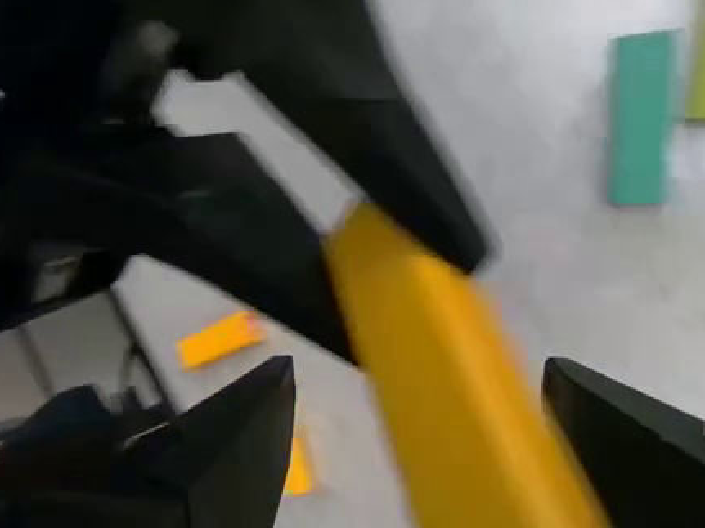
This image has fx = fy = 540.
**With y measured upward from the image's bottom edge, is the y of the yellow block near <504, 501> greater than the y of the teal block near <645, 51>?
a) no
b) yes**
a)

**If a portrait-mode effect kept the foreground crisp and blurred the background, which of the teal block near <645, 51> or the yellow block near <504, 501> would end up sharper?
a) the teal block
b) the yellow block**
b)

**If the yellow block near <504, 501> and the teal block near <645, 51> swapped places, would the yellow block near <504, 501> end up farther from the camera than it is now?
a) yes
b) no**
a)

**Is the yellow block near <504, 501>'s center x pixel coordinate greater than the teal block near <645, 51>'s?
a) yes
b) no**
b)

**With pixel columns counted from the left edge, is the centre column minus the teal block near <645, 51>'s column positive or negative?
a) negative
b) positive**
a)

